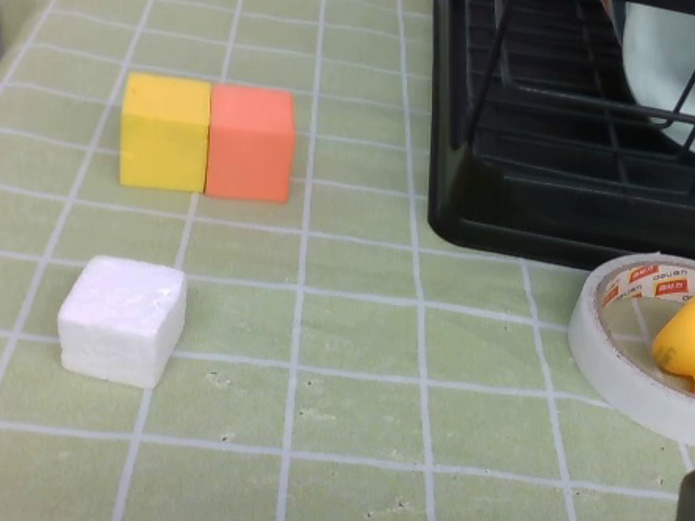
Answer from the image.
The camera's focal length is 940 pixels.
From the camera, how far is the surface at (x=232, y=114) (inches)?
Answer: Around 16.8 in.
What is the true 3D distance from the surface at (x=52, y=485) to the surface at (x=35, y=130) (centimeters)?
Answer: Straight line: 21.0 cm.
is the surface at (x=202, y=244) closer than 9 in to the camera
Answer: no
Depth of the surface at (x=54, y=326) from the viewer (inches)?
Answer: I'd say 14.1 in.
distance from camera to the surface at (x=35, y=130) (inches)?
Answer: Its depth is about 18.0 in.
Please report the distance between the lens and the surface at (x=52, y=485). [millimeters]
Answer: Its depth is about 302 mm.
